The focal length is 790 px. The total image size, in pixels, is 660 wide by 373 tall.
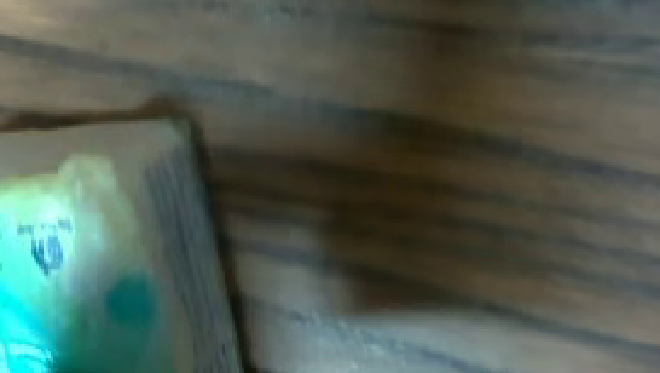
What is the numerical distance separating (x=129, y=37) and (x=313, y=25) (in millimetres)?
25

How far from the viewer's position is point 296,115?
104mm

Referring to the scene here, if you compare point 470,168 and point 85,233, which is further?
point 470,168

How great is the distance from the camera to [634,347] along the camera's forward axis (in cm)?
11.1

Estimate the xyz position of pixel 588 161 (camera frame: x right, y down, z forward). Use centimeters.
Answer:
(3.1, -0.3, 10.3)

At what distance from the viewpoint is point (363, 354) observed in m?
0.115

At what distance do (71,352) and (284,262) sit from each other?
0.034 meters

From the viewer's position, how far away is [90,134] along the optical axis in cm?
10.0

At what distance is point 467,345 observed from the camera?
11.3 centimetres

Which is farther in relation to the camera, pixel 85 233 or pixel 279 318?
pixel 279 318

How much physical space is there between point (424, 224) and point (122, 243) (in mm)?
42

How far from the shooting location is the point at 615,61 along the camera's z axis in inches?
3.89

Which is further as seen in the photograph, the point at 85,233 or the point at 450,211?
the point at 450,211

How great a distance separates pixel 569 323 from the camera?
0.110 m

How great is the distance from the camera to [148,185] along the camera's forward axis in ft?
0.294

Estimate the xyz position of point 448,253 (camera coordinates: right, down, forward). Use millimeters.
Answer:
(15, 9, 109)

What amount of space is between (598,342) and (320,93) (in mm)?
49

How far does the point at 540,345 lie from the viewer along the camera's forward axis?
0.367ft

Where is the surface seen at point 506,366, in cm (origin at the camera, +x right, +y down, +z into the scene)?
(2.3, 2.4, 11.3)

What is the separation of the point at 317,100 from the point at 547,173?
30mm
